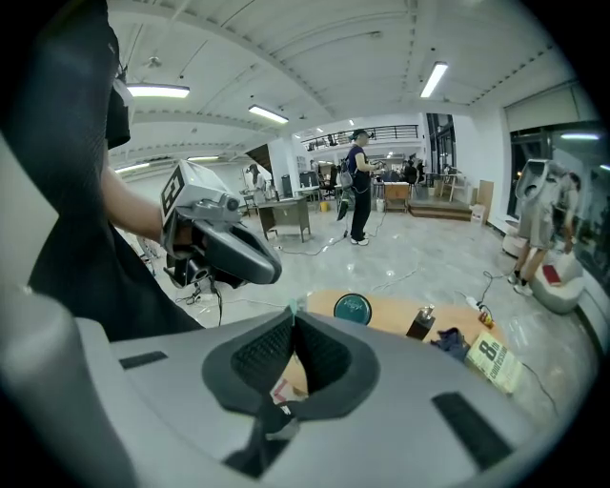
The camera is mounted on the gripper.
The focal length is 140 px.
In the real scene, pixel column 253, row 126 and pixel column 197, row 183 are separated by four hundred forty-four centimetres, point to point.
A straight line from pixel column 432, row 233 to pixel column 298, row 152 would be four hundred twenty-seven centimetres long.
In the real scene, pixel column 198, row 231 and pixel column 271, row 120 are separated by four hundred forty-four centimetres, point to point.
Between pixel column 271, row 120 and pixel column 298, row 152, the nearer to the camera turns out to be pixel column 271, row 120.
